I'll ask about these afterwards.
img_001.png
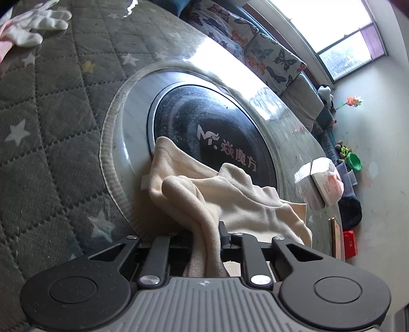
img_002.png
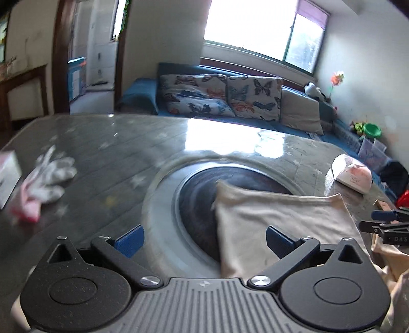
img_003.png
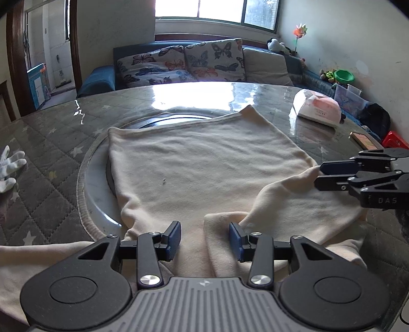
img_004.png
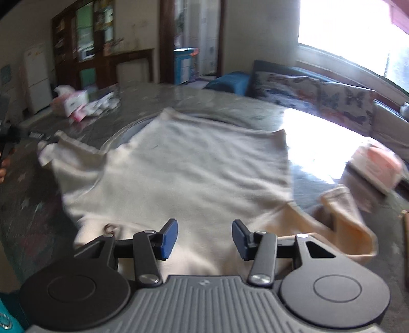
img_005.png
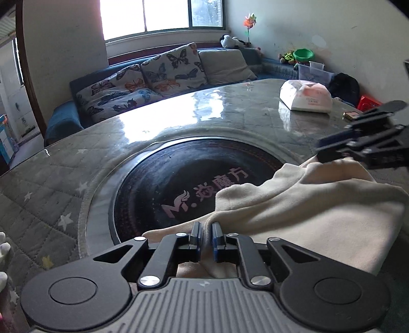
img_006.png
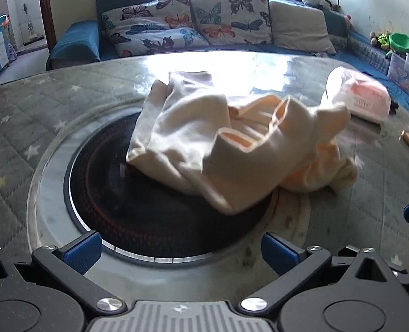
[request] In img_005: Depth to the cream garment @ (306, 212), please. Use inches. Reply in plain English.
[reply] The distance between the lens and the cream garment @ (306, 212) is 6.3 inches.
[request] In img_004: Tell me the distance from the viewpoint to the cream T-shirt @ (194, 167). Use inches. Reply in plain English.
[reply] In camera coordinates, the cream T-shirt @ (194, 167) has a depth of 10.9 inches.
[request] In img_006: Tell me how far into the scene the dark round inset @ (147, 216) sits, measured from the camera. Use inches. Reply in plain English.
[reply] The dark round inset @ (147, 216) is at a depth of 8.7 inches.
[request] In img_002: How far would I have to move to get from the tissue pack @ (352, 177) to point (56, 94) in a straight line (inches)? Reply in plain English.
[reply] The distance from the tissue pack @ (352, 177) to point (56, 94) is 100.8 inches.
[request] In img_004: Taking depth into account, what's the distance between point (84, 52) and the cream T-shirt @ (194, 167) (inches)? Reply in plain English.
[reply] Measured point to point, point (84, 52) and the cream T-shirt @ (194, 167) are 193.1 inches apart.
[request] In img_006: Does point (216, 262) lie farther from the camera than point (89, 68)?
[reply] No.
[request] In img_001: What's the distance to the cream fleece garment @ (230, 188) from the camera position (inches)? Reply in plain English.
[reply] Measured from the camera, the cream fleece garment @ (230, 188) is 7.2 inches away.
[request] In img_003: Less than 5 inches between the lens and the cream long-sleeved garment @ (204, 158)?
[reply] No.
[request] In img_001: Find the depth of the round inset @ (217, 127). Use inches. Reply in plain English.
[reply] The camera is separated from the round inset @ (217, 127) by 10.2 inches.
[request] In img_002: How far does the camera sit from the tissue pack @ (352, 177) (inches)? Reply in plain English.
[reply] Relative to the camera, the tissue pack @ (352, 177) sits at a depth of 15.7 inches.
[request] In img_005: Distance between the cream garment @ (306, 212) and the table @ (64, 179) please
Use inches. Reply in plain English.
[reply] The actual distance between the cream garment @ (306, 212) and the table @ (64, 179) is close to 13.3 inches.
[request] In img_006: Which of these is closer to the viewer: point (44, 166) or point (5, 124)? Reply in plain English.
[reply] Between point (44, 166) and point (5, 124), the one more in the foreground is point (44, 166).
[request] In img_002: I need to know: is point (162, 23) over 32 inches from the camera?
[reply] Yes.
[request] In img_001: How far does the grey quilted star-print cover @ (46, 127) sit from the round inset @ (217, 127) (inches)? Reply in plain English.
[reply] The segment joining the round inset @ (217, 127) and the grey quilted star-print cover @ (46, 127) has a length of 8.3 inches.
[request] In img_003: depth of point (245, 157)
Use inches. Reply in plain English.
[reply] The camera is separated from point (245, 157) by 10.7 inches.
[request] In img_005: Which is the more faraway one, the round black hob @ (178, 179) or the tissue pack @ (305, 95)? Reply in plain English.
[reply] When the round black hob @ (178, 179) and the tissue pack @ (305, 95) are compared by camera distance, the farther is the tissue pack.
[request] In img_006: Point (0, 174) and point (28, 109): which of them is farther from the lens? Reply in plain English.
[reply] Between point (0, 174) and point (28, 109), the greater distance from the camera belongs to point (28, 109).
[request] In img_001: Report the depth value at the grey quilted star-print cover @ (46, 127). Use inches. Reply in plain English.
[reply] The camera depth at the grey quilted star-print cover @ (46, 127) is 4.4 inches.
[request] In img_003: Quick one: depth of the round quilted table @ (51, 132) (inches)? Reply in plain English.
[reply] The round quilted table @ (51, 132) is at a depth of 11.4 inches.
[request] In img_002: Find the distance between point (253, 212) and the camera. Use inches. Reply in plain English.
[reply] In camera coordinates, point (253, 212) has a depth of 11.1 inches.
